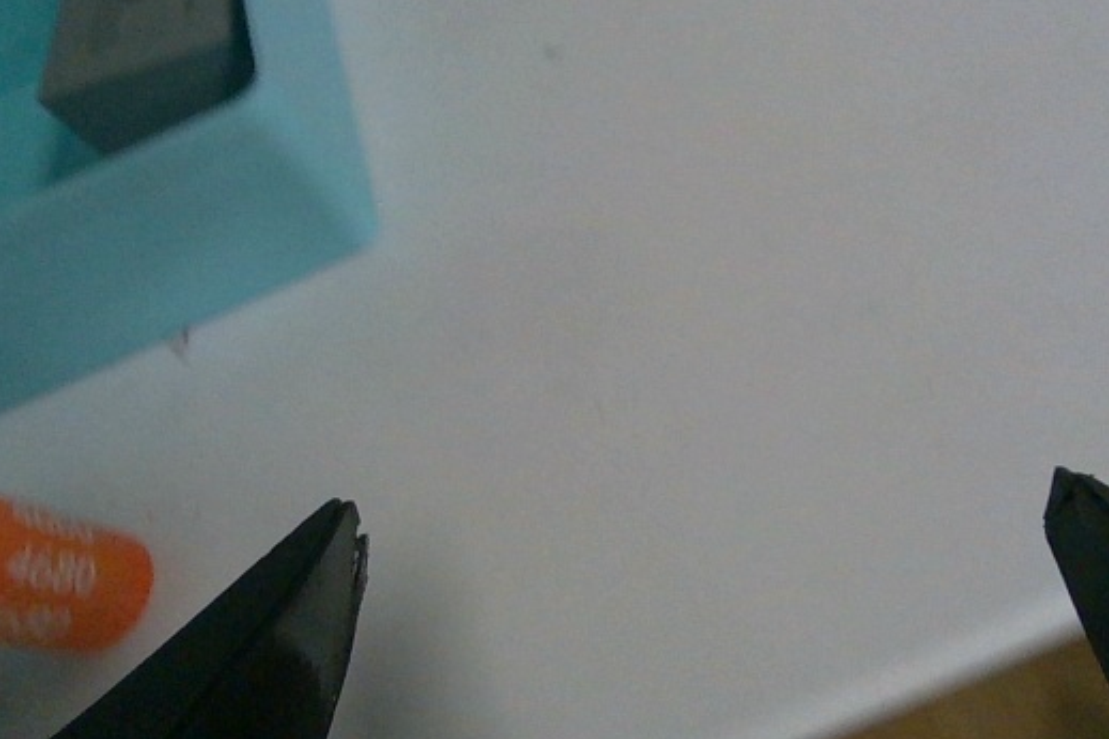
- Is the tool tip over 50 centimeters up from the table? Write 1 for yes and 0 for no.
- 0
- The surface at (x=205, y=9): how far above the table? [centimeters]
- 8.6 centimeters
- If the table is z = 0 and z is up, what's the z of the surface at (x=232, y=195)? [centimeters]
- 7.0 centimeters
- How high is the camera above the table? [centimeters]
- 29.4 centimeters
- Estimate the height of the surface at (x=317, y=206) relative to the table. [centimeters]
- 4.3 centimeters
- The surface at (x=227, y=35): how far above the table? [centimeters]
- 8.5 centimeters
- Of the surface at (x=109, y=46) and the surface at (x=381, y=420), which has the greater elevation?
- the surface at (x=109, y=46)
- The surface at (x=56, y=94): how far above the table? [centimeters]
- 8.8 centimeters
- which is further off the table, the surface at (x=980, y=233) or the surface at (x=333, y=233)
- the surface at (x=333, y=233)
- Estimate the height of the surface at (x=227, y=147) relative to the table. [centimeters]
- 9.3 centimeters
